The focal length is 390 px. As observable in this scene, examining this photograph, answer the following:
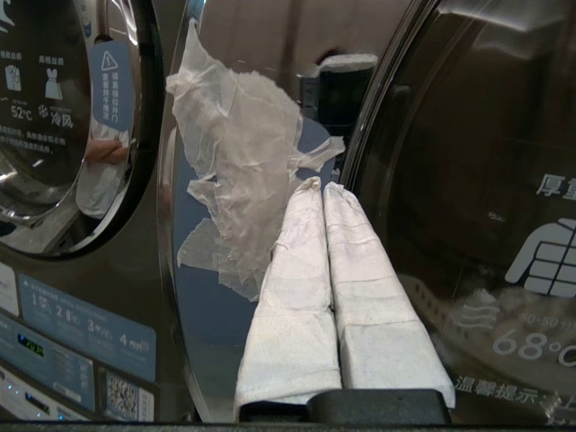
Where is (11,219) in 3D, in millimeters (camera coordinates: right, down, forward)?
(-422, 6, 595)

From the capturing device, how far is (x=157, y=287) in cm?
52.6

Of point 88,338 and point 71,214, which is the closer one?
point 71,214

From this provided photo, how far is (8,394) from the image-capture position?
2.524ft

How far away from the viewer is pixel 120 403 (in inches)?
24.81

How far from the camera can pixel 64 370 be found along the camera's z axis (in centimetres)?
66.0

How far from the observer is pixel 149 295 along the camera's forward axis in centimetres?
53.5

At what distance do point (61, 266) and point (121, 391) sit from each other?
22.0 centimetres

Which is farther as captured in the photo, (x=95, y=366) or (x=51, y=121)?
(x=95, y=366)

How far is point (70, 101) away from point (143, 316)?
0.300 m

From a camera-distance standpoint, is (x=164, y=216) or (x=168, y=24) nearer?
(x=168, y=24)

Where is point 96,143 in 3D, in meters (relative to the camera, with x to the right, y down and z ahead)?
(-0.239, -0.091, 0.488)

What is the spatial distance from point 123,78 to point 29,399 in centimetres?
66.5

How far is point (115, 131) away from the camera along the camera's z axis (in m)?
0.466

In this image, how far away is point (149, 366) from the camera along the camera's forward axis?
1.892 ft

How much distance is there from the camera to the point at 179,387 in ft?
1.892

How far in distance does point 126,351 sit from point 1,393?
16.46 inches
